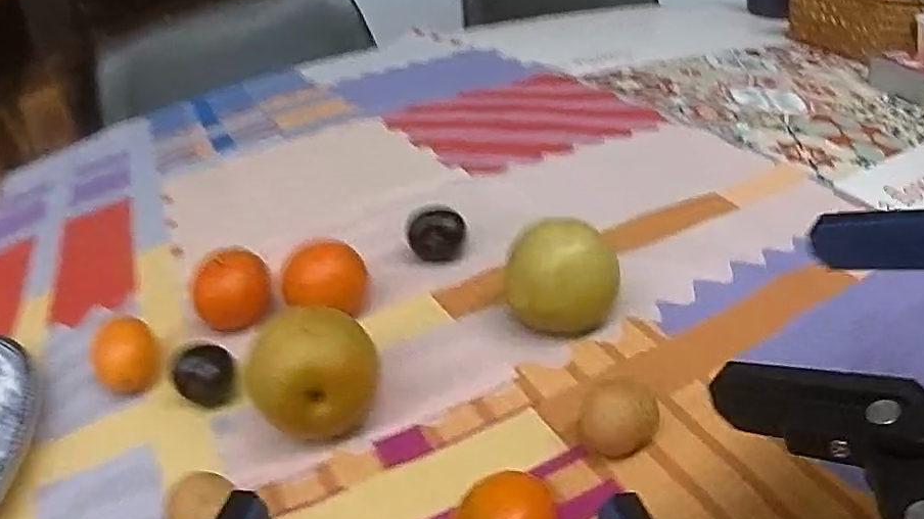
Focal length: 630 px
For the wicker basket at pixel (855,13), the stationary target, which direction must the green pear at pixel (560,274) be moved horizontally in the image? Return JSON.
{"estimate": "right"}
From the camera's point of view, does the wicker basket at pixel (855,13) need to move closer or farther to get to the brown pear at pixel (313,371)? Return JSON.
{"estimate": "closer"}
Is the green pear at pixel (560,274) under 10 cm wide? Return JSON.
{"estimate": true}
In image coordinates, must the wicker basket at pixel (855,13) move up or down to reach the brown pear at pixel (313,371)? Return JSON.
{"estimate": "down"}
Direction check: does moving the green pear at pixel (560,274) to the brown pear at pixel (313,371) mean going left or right in the image? Return JSON.
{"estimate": "left"}
Up or down in the image: which way must the wicker basket at pixel (855,13) move to reach the green pear at pixel (560,274)? Return JSON.
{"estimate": "down"}
Quick one: is the wicker basket at pixel (855,13) closer to the lens than the green pear at pixel (560,274), or farther? Return JSON.
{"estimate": "farther"}
